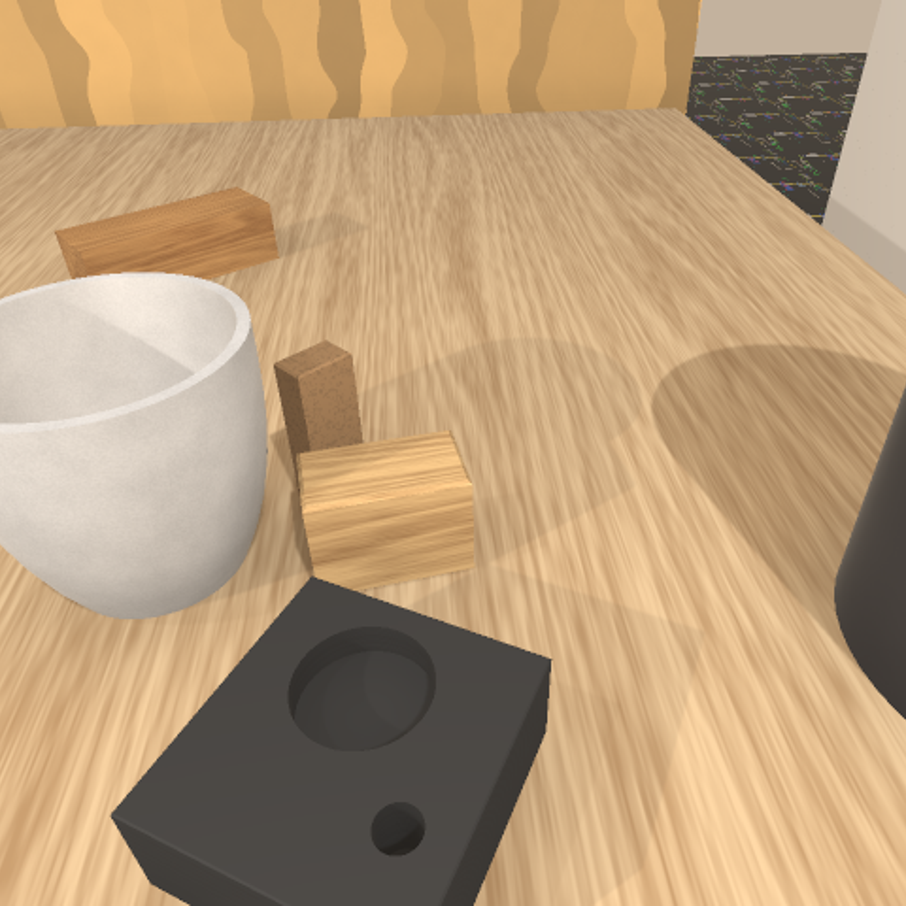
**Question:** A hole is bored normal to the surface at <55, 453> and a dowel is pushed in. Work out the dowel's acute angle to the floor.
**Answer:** Around 0 deg.

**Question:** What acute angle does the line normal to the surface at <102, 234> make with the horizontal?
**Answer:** Around 89 deg.

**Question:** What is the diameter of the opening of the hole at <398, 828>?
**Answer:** Around 1.2 centimeters.

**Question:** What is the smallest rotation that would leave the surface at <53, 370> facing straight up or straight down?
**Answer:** Around 85 deg.

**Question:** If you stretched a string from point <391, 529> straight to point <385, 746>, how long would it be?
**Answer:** Around 8.3 centimeters.

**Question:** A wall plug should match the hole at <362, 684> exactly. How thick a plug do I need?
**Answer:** Around 3.7 centimeters.

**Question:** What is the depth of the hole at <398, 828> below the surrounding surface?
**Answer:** Around 2.1 centimeters.

